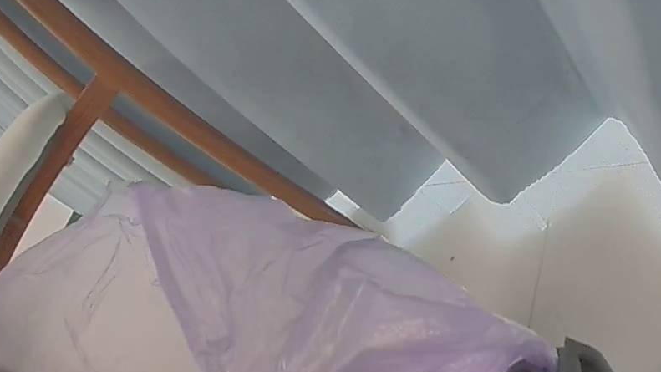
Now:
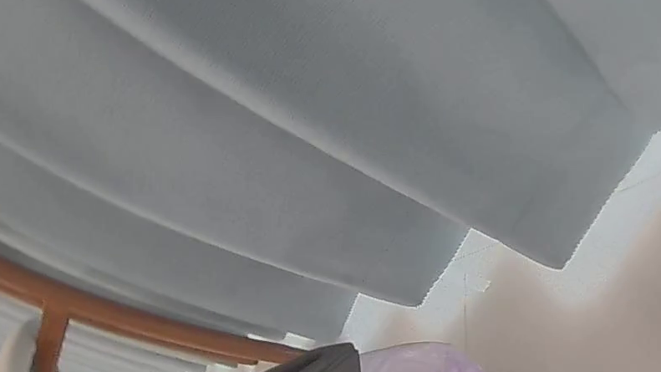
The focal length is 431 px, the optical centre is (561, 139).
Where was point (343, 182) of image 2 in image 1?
[515, 42]
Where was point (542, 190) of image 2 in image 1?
out of view
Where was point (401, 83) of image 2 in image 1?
out of view
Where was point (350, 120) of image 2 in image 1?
out of view
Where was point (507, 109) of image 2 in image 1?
out of view
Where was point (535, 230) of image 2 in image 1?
out of view
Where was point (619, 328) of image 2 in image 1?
out of view
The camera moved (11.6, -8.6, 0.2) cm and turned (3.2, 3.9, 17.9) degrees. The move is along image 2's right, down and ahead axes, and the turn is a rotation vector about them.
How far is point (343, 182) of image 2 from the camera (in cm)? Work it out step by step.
Same point in image 1: (515, 42)
Lens distortion: too large to triangulate
Estimated depth ≈ 37.6 cm
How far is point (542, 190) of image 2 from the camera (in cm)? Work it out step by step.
Same point in image 1: out of view, so can't triangulate
Estimated depth ≈ 35.0 cm
